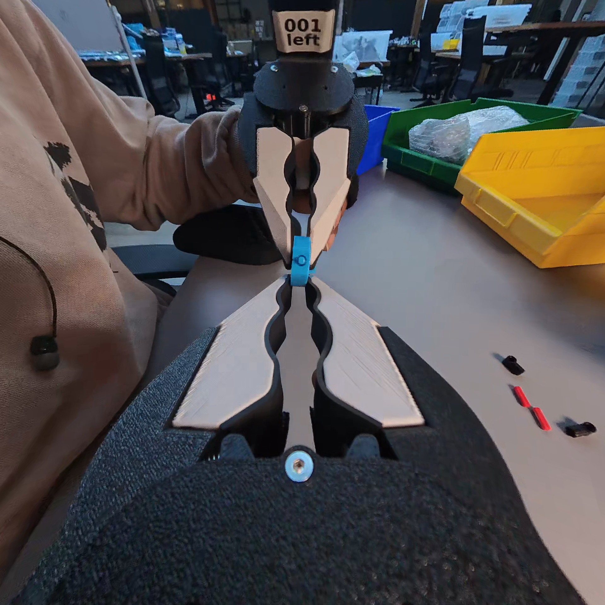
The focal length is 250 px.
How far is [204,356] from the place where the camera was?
82 mm

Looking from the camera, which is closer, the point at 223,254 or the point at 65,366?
the point at 65,366

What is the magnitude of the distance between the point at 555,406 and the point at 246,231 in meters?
0.369

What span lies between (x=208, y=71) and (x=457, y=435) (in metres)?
5.331

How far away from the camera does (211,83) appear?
3.798 m

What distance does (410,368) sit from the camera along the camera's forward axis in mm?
79

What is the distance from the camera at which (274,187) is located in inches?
6.46

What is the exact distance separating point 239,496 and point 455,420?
5.4 centimetres

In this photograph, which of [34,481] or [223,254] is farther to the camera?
[223,254]

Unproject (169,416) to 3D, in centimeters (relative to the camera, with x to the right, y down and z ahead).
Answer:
(-3.4, 2.9, 6.5)

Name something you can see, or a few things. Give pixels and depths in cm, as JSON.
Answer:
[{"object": "blue bin", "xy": [376, 137], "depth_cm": 50.9}, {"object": "green bin", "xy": [425, 157], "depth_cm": 46.6}]

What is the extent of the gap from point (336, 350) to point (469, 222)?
0.425 metres

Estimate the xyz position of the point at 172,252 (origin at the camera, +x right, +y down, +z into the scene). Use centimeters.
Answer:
(-23.9, -9.2, 46.8)

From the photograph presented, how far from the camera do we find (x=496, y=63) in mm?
2719

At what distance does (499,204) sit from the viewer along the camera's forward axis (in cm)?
34.1

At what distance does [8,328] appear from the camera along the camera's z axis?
0.148m

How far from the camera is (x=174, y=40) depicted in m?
3.738

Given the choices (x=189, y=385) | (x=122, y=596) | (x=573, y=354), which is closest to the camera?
(x=122, y=596)
